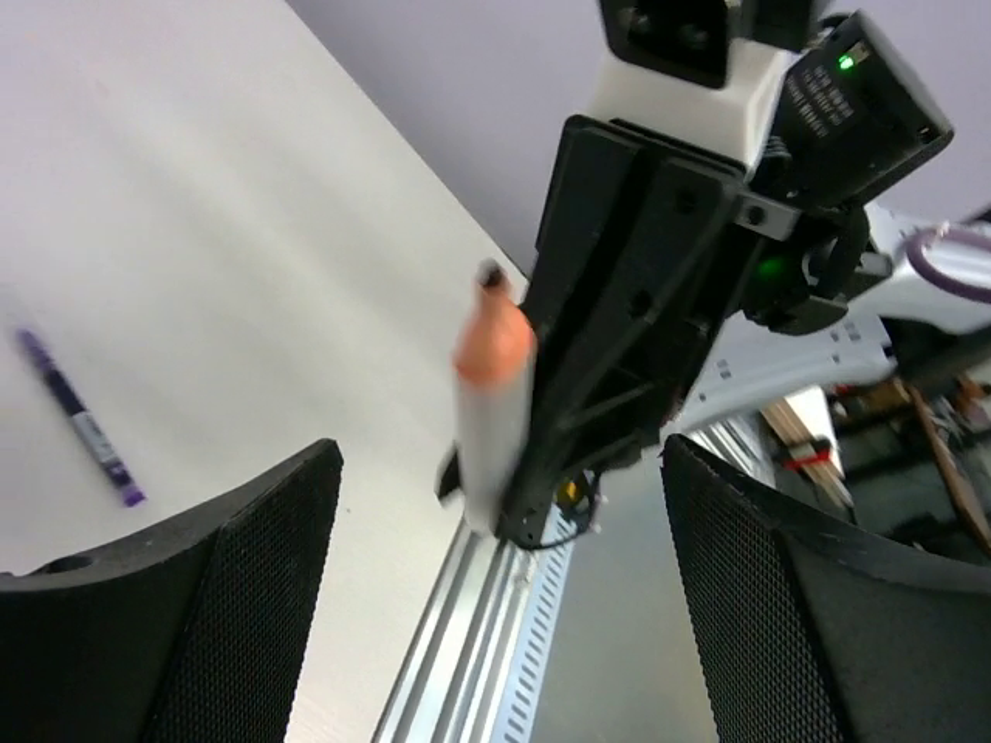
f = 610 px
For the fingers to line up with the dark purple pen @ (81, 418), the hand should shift 23 centimetres left.
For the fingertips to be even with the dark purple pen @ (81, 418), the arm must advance 11 centimetres.
